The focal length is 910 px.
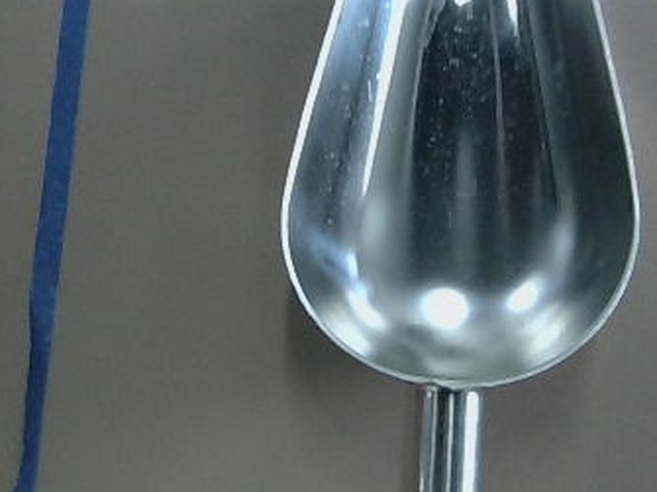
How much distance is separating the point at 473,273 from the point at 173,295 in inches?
3.97

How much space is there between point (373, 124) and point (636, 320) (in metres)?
0.103

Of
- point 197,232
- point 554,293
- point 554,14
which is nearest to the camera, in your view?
point 554,293

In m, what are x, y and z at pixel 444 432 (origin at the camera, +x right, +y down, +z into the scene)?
(0.035, 0.056, 0.271)

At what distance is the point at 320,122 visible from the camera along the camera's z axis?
0.884ft

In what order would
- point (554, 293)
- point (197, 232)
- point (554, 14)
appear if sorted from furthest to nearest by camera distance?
point (197, 232), point (554, 14), point (554, 293)

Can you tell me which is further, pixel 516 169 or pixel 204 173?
pixel 204 173

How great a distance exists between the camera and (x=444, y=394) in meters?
0.261

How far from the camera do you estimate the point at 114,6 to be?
314mm

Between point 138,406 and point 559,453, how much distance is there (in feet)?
0.453

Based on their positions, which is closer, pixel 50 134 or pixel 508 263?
pixel 508 263

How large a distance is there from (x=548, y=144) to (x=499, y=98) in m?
0.022

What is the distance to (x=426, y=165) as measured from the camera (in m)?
0.282

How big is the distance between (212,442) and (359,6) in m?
0.147

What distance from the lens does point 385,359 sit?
24.5cm

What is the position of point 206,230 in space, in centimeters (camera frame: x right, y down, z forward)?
(-4.0, -0.5, 30.4)

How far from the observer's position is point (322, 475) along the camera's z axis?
0.293 meters

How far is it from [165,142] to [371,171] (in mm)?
75

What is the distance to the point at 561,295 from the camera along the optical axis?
10.11 inches

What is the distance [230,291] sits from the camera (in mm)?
302

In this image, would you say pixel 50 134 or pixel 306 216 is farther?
pixel 50 134

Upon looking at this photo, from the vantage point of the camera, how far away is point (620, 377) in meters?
0.281

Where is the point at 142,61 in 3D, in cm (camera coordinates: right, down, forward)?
(-6.3, -6.3, 31.2)
